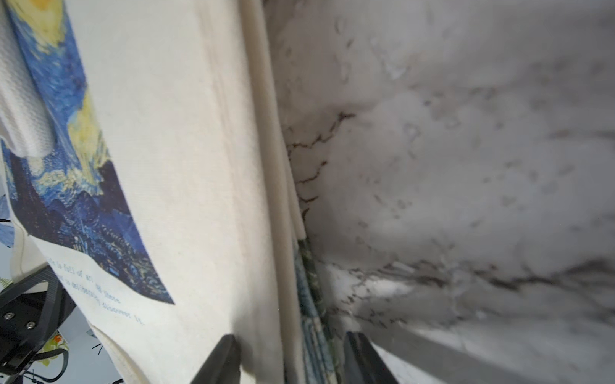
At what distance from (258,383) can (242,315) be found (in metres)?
0.026

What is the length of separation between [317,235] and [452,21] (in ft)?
0.225

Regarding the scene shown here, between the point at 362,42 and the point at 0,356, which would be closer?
the point at 362,42

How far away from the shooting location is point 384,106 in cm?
6.8

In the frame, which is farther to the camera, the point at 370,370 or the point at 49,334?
the point at 49,334

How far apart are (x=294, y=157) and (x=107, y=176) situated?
0.289ft

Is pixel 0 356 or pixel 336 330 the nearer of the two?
pixel 336 330

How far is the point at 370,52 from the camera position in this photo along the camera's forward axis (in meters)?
0.065

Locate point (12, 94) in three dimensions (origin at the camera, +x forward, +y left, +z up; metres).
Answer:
(0.122, 0.153, 0.047)

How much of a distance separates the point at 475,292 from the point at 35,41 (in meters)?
0.194

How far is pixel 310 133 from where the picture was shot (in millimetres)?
84

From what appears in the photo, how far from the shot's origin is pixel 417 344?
0.286ft

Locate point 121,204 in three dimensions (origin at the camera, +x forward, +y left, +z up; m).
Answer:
(0.110, 0.086, -0.006)

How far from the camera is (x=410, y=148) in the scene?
0.067m

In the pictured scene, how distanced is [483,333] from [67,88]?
17.6 centimetres

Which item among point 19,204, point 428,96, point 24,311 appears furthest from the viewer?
point 24,311

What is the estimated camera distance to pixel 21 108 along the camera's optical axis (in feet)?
0.410

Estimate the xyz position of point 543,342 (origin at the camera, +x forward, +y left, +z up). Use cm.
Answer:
(6.4, -5.6, -3.4)

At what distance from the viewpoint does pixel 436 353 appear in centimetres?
8.3

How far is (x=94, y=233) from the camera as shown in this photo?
14.2 centimetres

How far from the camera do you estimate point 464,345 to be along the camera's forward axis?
7.7 centimetres

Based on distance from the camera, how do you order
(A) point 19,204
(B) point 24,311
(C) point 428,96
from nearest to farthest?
(C) point 428,96, (A) point 19,204, (B) point 24,311
